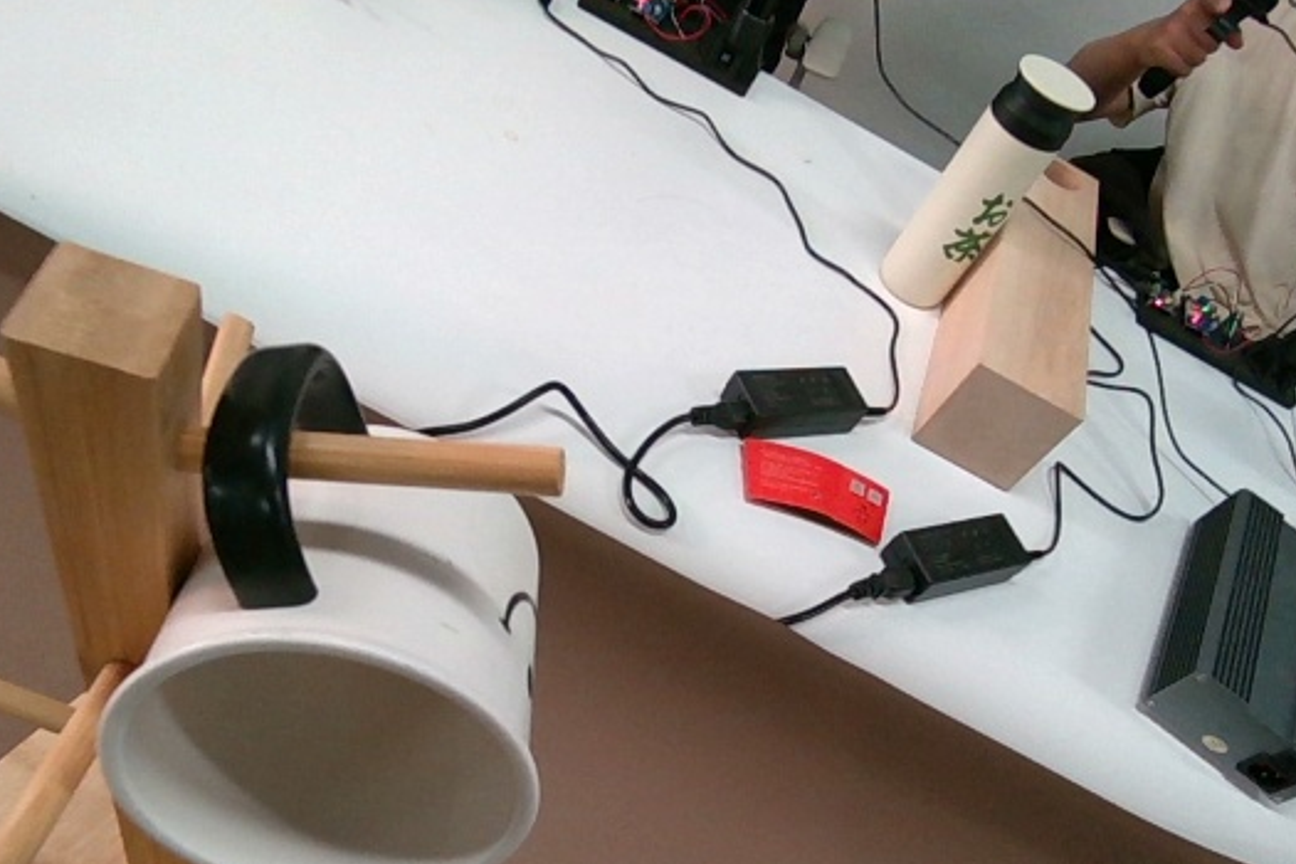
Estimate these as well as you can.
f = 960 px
(1) So how far away from us is the red card in this picture?
Solution: 69.6 cm
(2) What depth does the camera see the wooden block at?
Solution: 73.8 cm
(3) Can I get the width of the cream bottle?
Solution: 6.5 cm
